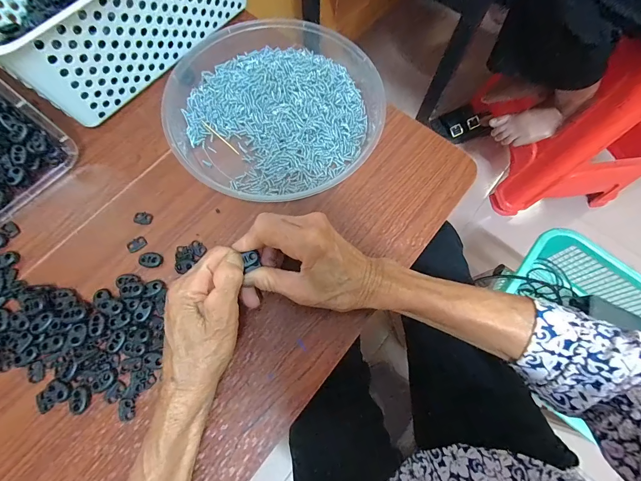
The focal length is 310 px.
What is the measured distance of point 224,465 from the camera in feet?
0.84

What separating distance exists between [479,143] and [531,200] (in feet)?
1.13

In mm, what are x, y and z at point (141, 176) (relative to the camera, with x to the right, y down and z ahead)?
(-204, -73, 350)

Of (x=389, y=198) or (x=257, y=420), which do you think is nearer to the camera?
(x=257, y=420)

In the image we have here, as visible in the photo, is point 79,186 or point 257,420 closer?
point 257,420

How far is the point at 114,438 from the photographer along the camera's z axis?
0.26 metres

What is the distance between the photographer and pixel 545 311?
25.5 centimetres

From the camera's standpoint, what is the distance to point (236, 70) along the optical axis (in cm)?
38.4

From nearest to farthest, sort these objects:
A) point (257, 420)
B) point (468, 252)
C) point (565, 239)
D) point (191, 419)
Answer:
point (191, 419) → point (257, 420) → point (565, 239) → point (468, 252)

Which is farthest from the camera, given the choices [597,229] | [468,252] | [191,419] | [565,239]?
[597,229]

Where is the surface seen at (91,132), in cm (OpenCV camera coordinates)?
(-27.5, -13.0, 36.9)

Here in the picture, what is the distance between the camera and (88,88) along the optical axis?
33.0 centimetres

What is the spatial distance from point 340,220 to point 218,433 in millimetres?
227

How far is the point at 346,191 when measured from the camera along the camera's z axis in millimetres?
343

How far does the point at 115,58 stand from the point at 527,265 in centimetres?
69.6

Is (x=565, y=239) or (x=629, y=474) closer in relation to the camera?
(x=629, y=474)

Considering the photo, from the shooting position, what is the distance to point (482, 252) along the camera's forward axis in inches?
36.06

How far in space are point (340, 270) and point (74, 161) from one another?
0.33 m

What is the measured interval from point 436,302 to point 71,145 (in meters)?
0.41

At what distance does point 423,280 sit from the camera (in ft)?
0.90

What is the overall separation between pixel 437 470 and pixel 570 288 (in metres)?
0.52

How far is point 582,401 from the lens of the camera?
25.3cm

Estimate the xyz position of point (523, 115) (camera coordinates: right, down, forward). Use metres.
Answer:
(0.516, -0.319, 0.781)
